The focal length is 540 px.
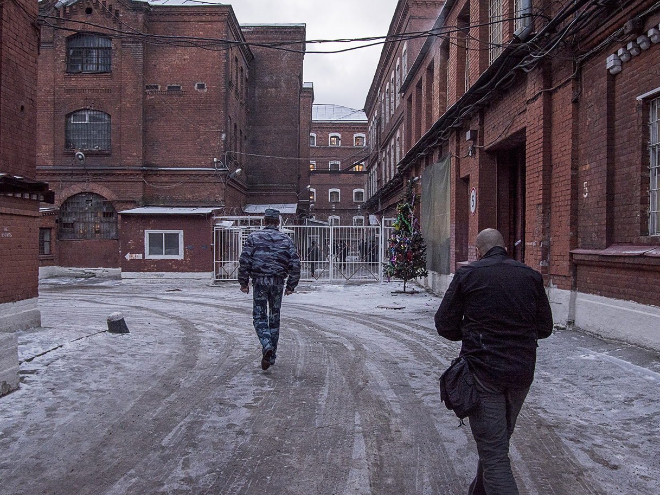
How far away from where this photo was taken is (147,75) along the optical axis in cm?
2669

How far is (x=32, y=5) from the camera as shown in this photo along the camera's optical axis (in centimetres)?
973

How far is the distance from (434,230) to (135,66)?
57.2ft

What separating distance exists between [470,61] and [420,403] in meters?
11.6

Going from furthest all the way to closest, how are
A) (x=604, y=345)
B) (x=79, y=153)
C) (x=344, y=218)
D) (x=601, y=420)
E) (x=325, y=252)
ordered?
(x=344, y=218)
(x=325, y=252)
(x=79, y=153)
(x=604, y=345)
(x=601, y=420)

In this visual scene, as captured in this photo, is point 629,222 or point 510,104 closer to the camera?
point 629,222

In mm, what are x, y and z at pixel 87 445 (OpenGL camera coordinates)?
(-1885, -1543, -4232)

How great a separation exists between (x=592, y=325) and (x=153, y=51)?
24850 mm

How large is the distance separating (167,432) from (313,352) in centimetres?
346

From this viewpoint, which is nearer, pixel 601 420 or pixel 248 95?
pixel 601 420

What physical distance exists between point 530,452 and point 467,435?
1.81 feet

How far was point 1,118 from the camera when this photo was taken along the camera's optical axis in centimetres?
867

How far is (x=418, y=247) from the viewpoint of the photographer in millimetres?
16925

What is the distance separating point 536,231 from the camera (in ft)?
32.1

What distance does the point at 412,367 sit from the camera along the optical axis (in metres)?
6.90

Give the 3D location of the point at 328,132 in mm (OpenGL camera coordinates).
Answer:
(-94, 12620, -60169)

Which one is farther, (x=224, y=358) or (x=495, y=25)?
(x=495, y=25)

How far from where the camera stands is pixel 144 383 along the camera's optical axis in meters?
6.04

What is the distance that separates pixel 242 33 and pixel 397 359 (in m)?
28.9

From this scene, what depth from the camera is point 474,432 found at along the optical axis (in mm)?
2900

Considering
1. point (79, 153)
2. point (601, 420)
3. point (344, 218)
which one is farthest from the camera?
point (344, 218)

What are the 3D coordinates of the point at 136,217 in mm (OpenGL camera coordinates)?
(-8006, 1252, -22834)

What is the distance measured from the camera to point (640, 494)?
334 centimetres
